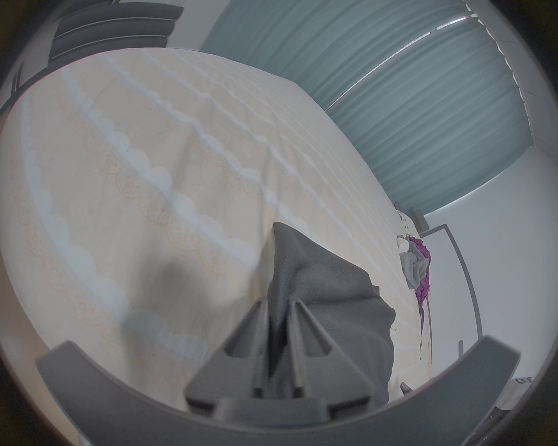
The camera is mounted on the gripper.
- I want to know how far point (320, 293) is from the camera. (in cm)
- Somewhere near 13.3 cm.
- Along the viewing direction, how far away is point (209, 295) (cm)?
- Maybe 8.9 cm.
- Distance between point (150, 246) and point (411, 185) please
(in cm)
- Roughly 203.9 cm in a straight line.
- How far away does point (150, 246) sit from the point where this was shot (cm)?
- I'd estimate 7.5 cm.
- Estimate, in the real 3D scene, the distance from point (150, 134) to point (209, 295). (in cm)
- Around 14.4 cm, point to point.
